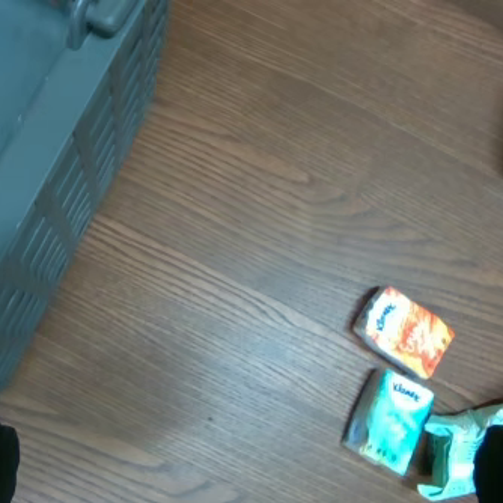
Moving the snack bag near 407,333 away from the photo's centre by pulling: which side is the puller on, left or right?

right

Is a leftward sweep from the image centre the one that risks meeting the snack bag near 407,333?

no

